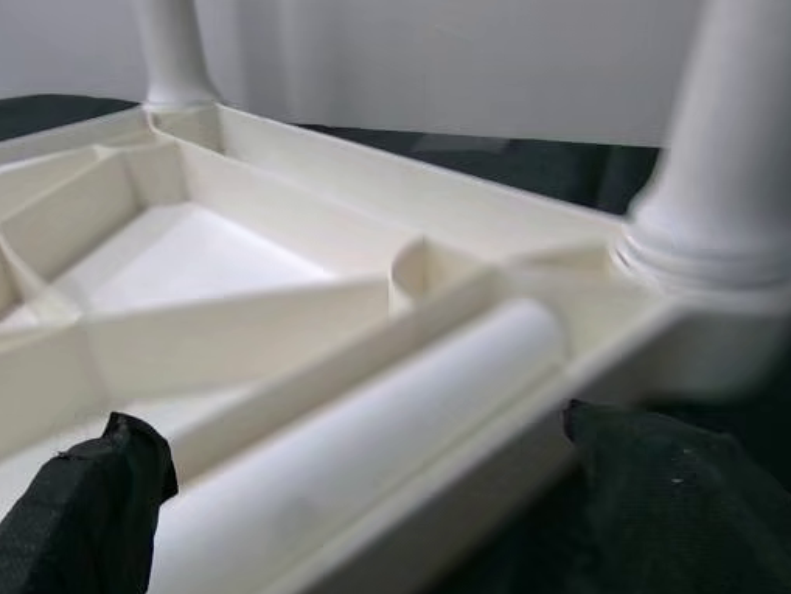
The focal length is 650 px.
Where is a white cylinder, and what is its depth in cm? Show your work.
Pixel: (179, 84)
Edge pixels: (144, 56), (203, 50)
Size in pixels = sqrt((203 - 144)^2 + (56 - 50)^2) = 59 px
Physical size ≈ 3.5 cm
Depth = focal length * physical size / size in pixels = 650 * 3.5 / 59 = 38.6 cm
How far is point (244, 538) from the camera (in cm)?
13.0
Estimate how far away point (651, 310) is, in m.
0.183
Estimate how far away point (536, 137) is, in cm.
43.7
